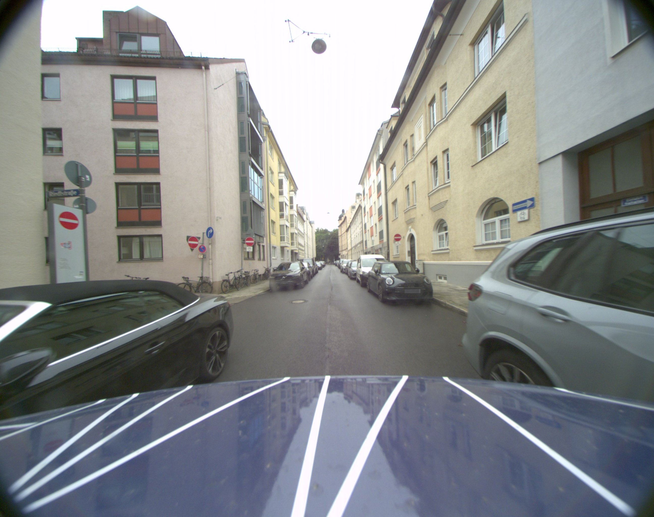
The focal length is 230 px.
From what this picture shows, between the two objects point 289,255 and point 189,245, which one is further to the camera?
point 289,255

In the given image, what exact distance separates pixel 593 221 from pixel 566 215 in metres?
0.55

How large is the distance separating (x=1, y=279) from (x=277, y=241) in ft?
68.8

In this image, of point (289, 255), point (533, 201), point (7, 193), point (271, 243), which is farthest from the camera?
point (289, 255)

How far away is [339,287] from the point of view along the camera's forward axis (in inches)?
530

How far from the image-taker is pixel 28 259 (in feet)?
14.9

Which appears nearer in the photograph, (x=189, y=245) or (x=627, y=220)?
(x=627, y=220)

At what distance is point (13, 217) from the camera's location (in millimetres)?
4345

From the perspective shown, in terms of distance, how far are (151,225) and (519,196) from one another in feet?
50.2

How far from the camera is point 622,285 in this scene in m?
1.25

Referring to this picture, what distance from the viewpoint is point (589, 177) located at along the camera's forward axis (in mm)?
5369

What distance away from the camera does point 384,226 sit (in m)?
24.5

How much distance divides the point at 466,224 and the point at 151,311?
1076 centimetres

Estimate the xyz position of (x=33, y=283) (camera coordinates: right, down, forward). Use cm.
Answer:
(-593, 46, 462)

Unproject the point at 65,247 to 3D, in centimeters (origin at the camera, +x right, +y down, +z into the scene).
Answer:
(-579, -29, 506)

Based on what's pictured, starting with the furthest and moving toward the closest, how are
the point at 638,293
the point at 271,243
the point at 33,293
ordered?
the point at 271,243 → the point at 33,293 → the point at 638,293

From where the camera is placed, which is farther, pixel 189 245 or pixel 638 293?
pixel 189 245

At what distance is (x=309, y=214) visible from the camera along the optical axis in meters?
64.1

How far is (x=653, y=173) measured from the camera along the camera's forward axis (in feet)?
14.0

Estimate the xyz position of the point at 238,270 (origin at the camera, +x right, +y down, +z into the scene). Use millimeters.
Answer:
(-5680, 623, 14548)

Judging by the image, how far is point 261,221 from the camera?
17.7 metres

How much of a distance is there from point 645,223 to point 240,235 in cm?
1589

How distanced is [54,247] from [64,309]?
15.8 ft
